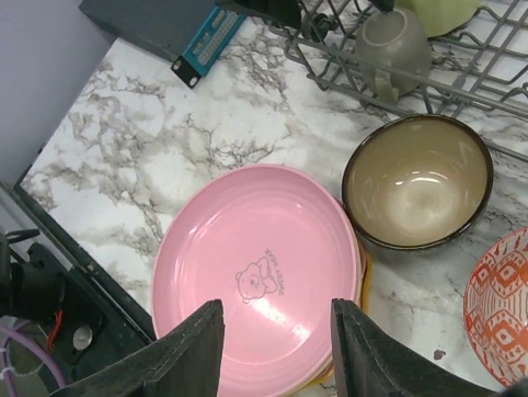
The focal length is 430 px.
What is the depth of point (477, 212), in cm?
29.7
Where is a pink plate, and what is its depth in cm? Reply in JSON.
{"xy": [262, 244], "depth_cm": 38.0}
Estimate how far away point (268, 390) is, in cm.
32.5
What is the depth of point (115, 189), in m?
0.56
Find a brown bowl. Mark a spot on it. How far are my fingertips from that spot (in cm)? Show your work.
Where the fingertips would meet: at (279, 309), depth: about 14.9 cm
Brown bowl: at (420, 176), depth: about 37.0 cm
Ahead = object depth - fingertip depth = 37.0 - 14.9 = 22.1 cm
Right of the fingertips: about 11.3 cm
Down from the fingertips: about -8.6 cm
Straight-line distance = sqrt(ahead^2 + right^2 + down^2) = sqrt(22.1^2 + 11.3^2 + (-8.6)^2) = 26.3 cm
